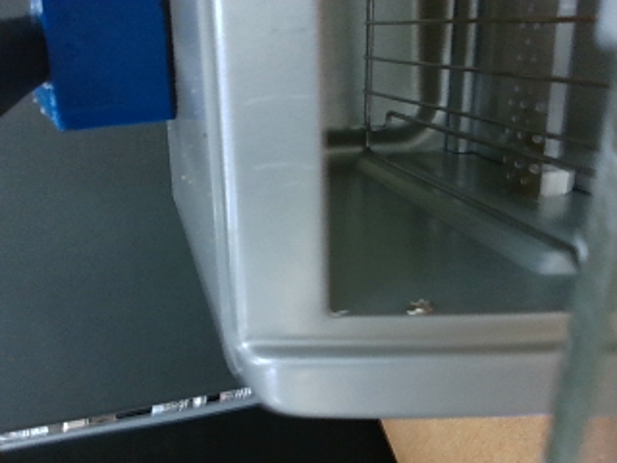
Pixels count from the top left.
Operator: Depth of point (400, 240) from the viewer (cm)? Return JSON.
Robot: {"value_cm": 21}
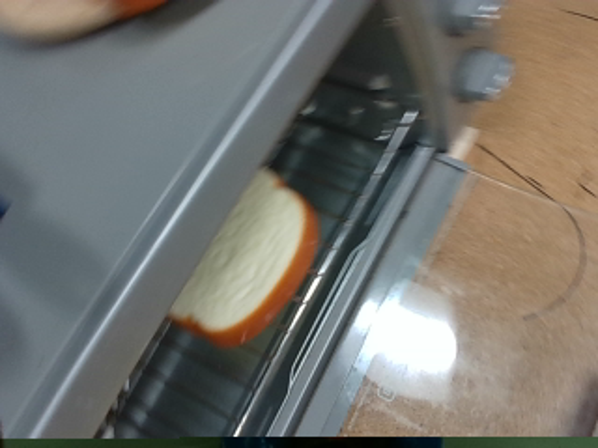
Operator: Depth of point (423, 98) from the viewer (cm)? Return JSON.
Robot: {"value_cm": 36}
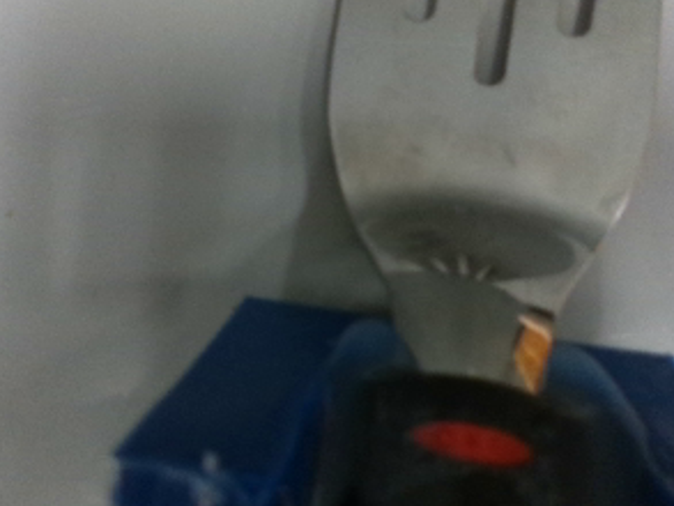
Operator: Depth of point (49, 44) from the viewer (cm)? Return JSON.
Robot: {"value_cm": 10}
